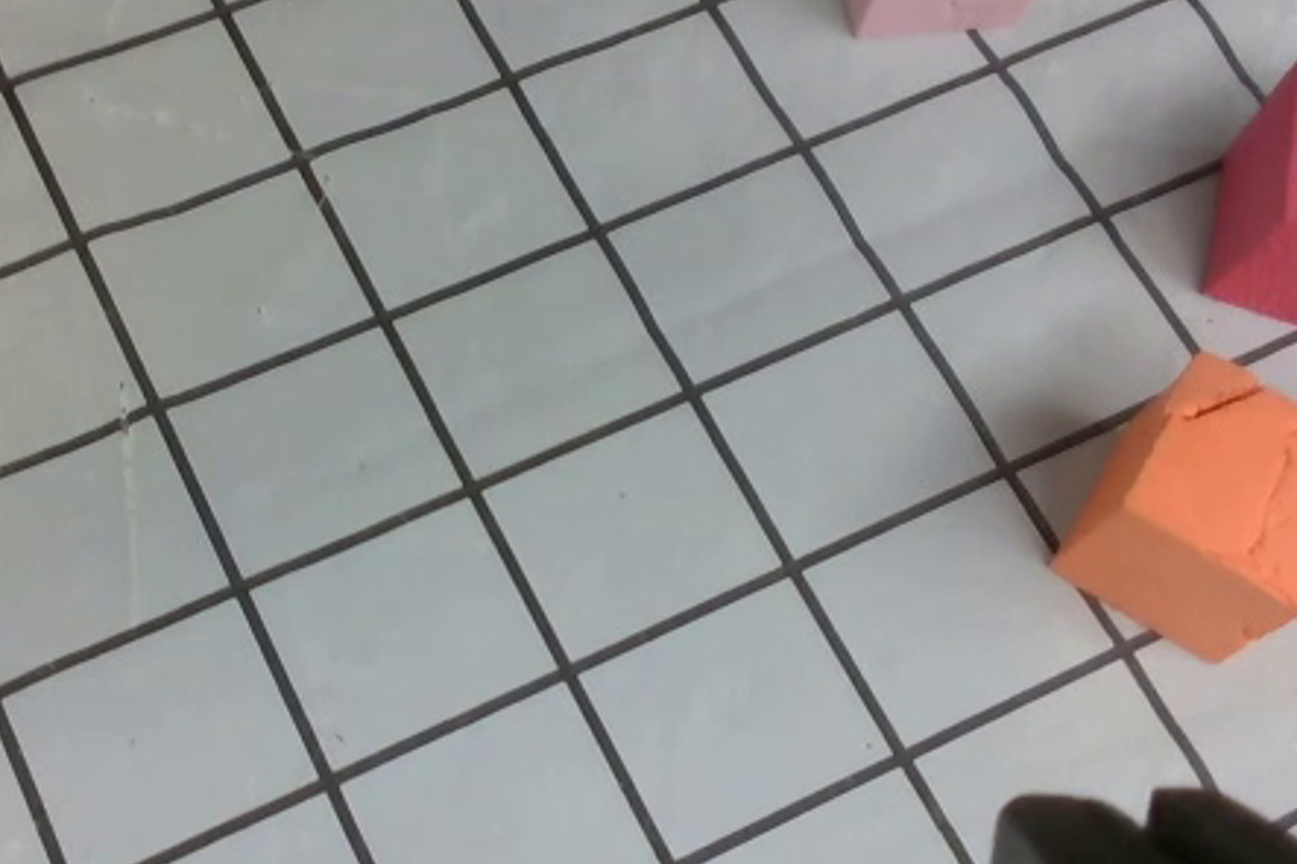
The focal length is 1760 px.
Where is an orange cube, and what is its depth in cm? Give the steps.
Position in the image: (1216, 508)
Opposite edges: (1151, 628), (1287, 395)
Span in the image = sqrt((1287 - 1151)^2 + (628 - 395)^2) = 270 px
Physical span ≈ 4.8 cm
Distance from the camera = focal length * physical span / span in the image = 1760 * 4.8 / 270 = 31.3 cm
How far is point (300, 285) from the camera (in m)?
0.353
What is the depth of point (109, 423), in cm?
33.9
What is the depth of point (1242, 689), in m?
0.330
